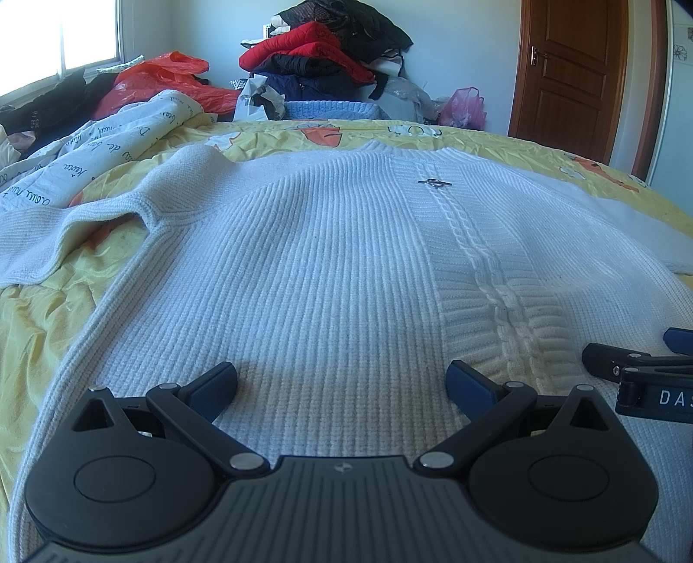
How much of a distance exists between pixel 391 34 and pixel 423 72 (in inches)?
13.49

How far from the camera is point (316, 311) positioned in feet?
0.554

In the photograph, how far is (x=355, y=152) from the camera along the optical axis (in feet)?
1.169

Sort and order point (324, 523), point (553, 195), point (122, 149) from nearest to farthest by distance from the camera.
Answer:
1. point (324, 523)
2. point (553, 195)
3. point (122, 149)

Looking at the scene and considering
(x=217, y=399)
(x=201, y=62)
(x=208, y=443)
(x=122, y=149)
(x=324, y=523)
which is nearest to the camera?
(x=324, y=523)

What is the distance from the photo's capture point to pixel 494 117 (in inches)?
70.66

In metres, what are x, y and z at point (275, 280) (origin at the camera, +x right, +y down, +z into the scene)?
(-0.039, -0.004, 0.186)

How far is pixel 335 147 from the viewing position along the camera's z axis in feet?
1.342

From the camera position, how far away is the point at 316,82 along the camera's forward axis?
50.15 inches

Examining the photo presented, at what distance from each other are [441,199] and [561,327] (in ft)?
0.550

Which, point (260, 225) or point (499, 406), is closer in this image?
point (499, 406)

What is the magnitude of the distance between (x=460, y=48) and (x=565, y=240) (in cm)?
208.9

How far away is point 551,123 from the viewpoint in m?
1.663

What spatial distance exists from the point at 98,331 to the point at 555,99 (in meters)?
2.476

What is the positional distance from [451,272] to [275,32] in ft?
6.555

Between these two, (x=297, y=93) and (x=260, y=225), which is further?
(x=297, y=93)

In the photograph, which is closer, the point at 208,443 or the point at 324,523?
the point at 324,523

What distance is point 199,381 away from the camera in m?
0.106

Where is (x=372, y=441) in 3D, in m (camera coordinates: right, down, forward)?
(0.012, 0.060, 0.115)

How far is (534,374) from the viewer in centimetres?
13.4

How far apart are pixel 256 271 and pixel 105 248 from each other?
0.159 metres

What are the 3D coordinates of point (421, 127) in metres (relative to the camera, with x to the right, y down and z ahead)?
(0.150, -0.302, 0.546)

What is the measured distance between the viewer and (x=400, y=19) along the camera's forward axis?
1.536 meters
